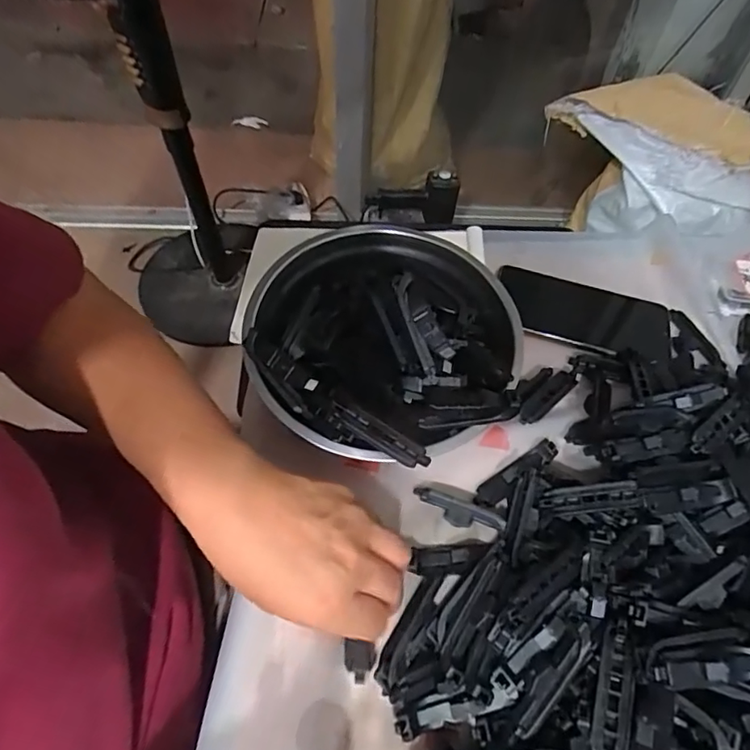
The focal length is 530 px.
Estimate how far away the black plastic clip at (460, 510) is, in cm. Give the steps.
Edge pixels: (413, 491), (505, 524)
Real size ≈ 6.9 cm
Size in the image = sqrt((505 - 413)^2 + (524 - 491)^2) = 98 px
Distance = focal length * real size / size in the image = 530 * 6.9 / 98 = 37.3 cm
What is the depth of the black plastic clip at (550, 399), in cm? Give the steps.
Edge pixels: (520, 422), (571, 373)
Real size ≈ 5.9 cm
Size in the image = sqrt((571 - 520)^2 + (422 - 373)^2) = 71 px
Distance = focal length * real size / size in the image = 530 * 5.9 / 71 = 44.0 cm
